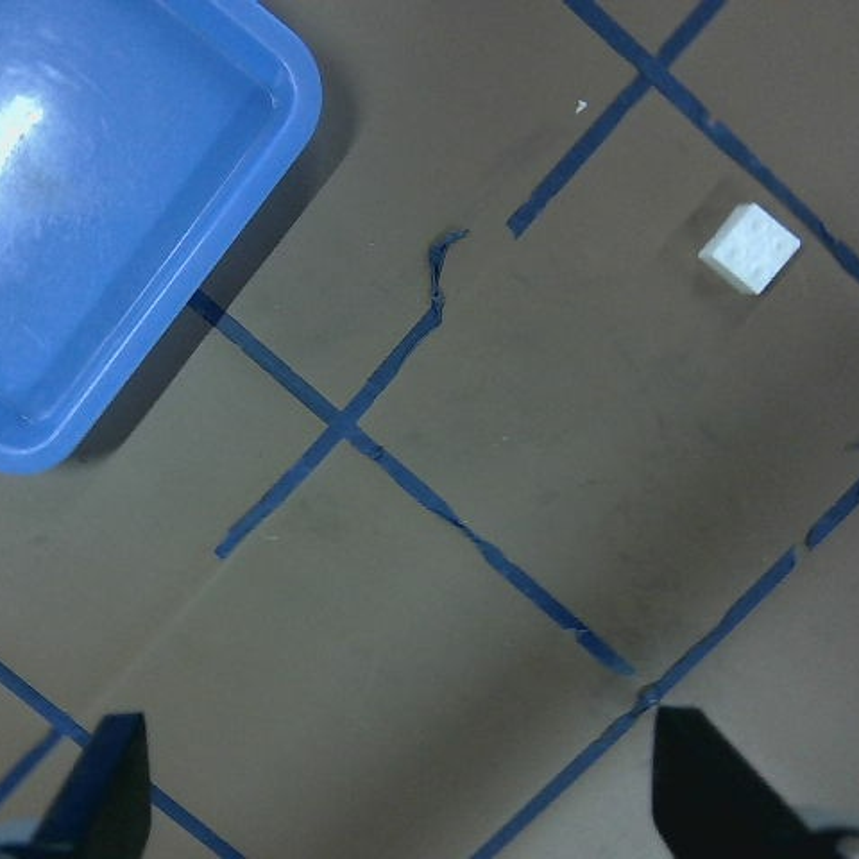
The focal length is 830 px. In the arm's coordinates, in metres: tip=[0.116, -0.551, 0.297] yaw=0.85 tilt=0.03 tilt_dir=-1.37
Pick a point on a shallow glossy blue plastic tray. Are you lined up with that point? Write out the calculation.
Shallow glossy blue plastic tray: pixel (6, 183)
Where the gripper would land: (369, 471)
Gap right in the image ≈ -0.188 m
Gap up in the image ≈ 0.156 m
Image right, in the arm's axes = (cos(yaw), sin(yaw)) = (cos(0.85), sin(0.85)) = (0.660, 0.751)
Image up, in the arm's axes = (-sin(yaw), cos(yaw)) = (-0.751, 0.660)
Move = gap right × image right + gap up × image up = -0.188 × (0.660, 0.751) + 0.156 × (-0.751, 0.660) = (-0.241, -0.038) m
Target = tip + move = (0.116, -0.551) + (-0.241, -0.038) = (-0.125, -0.589) m
Distance to move = √((-0.241)² + (-0.038)²) = 0.244 m
Lined up (within 0.02 m)? 0.244 ≥ 0.02, so no
